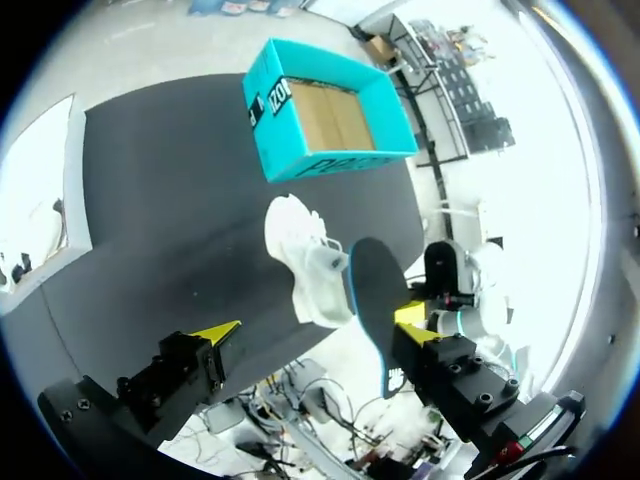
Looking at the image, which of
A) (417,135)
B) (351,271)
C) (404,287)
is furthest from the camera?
(417,135)

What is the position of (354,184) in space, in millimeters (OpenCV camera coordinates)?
(96, -174, 578)

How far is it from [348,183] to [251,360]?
1.664 feet

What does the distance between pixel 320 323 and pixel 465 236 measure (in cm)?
307.3

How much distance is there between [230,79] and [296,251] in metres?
0.44

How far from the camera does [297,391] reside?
96.8cm

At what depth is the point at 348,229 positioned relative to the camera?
1.835ft

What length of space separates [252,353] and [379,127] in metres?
0.72

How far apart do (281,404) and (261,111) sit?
134.6 centimetres

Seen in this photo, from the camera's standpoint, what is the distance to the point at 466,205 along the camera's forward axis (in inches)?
94.85

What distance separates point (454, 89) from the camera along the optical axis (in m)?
1.58

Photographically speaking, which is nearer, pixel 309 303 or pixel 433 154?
pixel 309 303

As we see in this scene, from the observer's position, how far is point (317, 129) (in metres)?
0.49

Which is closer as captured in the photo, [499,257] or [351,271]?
[351,271]

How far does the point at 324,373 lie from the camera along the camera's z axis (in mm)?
1042

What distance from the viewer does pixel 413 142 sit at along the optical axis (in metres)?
0.52

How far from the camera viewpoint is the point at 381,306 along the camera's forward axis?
0.23m

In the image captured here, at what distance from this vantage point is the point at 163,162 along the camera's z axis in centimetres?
29.1

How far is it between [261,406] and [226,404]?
0.21 m

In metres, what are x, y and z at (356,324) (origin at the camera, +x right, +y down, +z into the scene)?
(0.302, 0.664, 1.677)

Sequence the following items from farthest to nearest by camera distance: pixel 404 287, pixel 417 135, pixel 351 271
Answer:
1. pixel 417 135
2. pixel 404 287
3. pixel 351 271

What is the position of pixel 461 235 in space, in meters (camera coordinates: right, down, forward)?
(2.099, -0.151, 2.645)

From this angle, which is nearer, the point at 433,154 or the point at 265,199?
the point at 265,199
